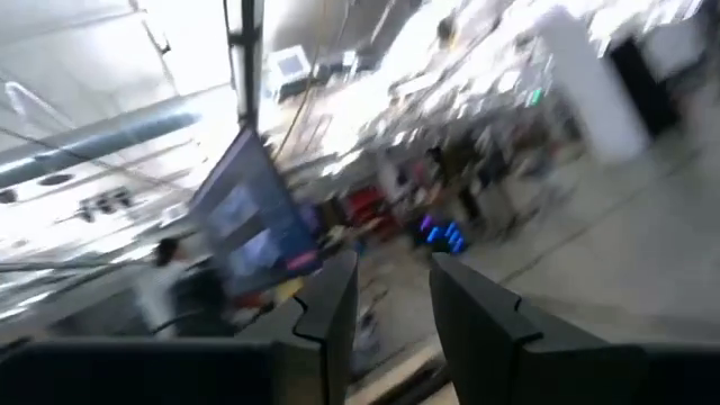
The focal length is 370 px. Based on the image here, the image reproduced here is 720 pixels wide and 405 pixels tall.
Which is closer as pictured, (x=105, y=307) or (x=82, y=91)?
(x=82, y=91)

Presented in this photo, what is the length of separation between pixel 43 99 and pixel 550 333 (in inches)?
154.11

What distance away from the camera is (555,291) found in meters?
2.700

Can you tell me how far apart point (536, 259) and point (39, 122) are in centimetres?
451.3

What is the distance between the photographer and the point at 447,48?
15.332 feet

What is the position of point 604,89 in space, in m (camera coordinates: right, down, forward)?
(3.274, -1.534, 4.858)

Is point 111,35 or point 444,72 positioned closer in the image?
point 111,35

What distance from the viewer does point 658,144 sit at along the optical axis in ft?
16.456

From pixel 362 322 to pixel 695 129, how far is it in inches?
198.29

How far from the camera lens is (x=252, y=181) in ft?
3.302

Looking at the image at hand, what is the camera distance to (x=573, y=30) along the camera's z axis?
478.5 cm

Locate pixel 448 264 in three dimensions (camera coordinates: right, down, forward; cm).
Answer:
(2.3, 1.6, 9.5)

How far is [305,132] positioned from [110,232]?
280.4 centimetres

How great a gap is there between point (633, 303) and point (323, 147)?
3.847 m

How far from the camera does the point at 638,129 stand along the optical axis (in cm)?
489.1

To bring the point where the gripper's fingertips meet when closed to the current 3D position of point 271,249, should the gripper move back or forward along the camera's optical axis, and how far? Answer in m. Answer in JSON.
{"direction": "forward", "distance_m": 0.957}

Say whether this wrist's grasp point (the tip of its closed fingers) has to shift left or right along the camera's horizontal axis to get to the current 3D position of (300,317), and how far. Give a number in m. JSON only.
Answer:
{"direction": "left", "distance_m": 0.021}

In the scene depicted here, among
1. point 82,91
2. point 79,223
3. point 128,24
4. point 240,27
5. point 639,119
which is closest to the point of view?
point 240,27

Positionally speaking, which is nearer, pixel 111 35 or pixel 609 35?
pixel 111 35

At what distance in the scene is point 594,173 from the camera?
511.0 cm

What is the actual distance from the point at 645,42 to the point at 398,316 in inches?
190.69

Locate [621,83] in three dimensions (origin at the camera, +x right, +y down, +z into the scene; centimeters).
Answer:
(350.5, -161.2, 486.3)

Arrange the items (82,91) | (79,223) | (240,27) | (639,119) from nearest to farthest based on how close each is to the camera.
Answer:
(240,27), (82,91), (79,223), (639,119)

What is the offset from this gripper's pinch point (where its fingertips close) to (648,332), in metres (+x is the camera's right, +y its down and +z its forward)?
(1.456, 0.633, 1.735)

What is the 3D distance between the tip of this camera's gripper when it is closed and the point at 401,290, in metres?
4.509

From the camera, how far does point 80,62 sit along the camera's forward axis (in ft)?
8.925

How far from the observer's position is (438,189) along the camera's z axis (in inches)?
201.46
